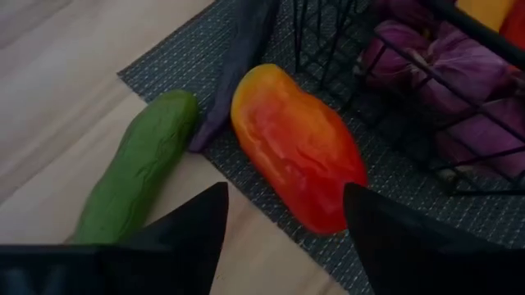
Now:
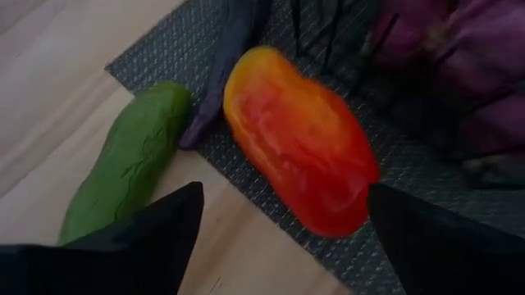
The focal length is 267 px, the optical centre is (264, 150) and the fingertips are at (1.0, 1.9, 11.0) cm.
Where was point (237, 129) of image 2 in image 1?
[244, 136]
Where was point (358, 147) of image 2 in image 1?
[350, 156]
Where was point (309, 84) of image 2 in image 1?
[309, 99]
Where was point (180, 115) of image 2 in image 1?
[191, 121]
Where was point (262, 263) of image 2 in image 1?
[261, 258]
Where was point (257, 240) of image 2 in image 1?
[257, 238]
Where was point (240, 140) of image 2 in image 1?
[246, 146]
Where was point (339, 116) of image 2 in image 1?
[334, 128]
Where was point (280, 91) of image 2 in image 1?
[283, 103]
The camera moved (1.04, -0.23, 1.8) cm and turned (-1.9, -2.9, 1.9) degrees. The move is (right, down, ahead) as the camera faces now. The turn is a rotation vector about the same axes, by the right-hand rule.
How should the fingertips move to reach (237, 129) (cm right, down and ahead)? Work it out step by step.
In image 1: (244, 136)
Lens distortion: small
Corrected for the turn = (244, 136) rotated by (1.9, 2.9, -1.9) degrees = (257, 128)
Disparity in x = 257 - 237 = 20 px
Pixels from centre = 257 - 264 = -7 px
Depth = (focal length · move right - pixels from centre · move ahead) / disparity = (267 · 1.04 - (-7) · 1.8) / 20 = (277.68 - (-12.6)) / 20 = 290.28 / 20 = 14.5 cm
Right of the camera = (x - centre x) · depth / focal length = (237 - 264) · 14.5 / 267 = -1.5 cm
Down from the camera = (y - centre y) · depth / focal length = (129 - 150) · 14.5 / 267 = -1.1 cm
Offset = (right, down, depth) - fingertips = (-1.5, -1.1, 14.5) - (1.0, 1.9, 11.0) = (-2.5, -3.0, 3.5) cm
Would the fingertips close on that exact spot? no
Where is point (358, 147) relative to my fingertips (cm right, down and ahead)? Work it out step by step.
In image 1: (350, 156)
Lens distortion: small
Corrected for the turn = (350, 156) rotated by (1.9, 2.9, -1.9) degrees = (365, 144)
Disparity in x = 365 - 358 = 7 px, too small to triangulate
Depth ≈ 13.0 cm
Right of the camera = (x - centre x) · depth / focal length = (358 - 264) · 13.0 / 267 = 4.6 cm
Down from the camera = (y - centre y) · depth / focal length = (147 - 150) · 13.0 / 267 = -0.1 cm
Offset = (right, down, depth) - fingertips = (4.6, -0.1, 13.0) - (1.0, 1.9, 11.0) = (3.6, -2.0, 2.0) cm
Would the fingertips close on that exact spot? no
